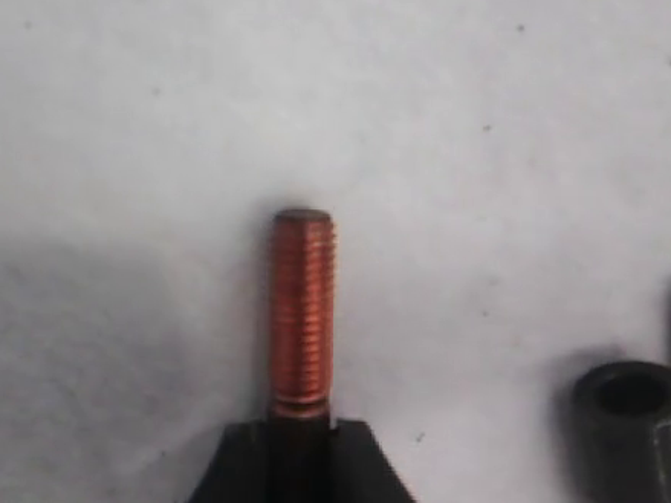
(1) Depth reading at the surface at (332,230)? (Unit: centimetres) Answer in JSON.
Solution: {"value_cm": 10.8}
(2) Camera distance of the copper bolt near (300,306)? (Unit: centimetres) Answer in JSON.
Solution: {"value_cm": 10.6}
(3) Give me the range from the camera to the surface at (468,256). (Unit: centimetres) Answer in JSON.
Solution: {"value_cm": 12.0}
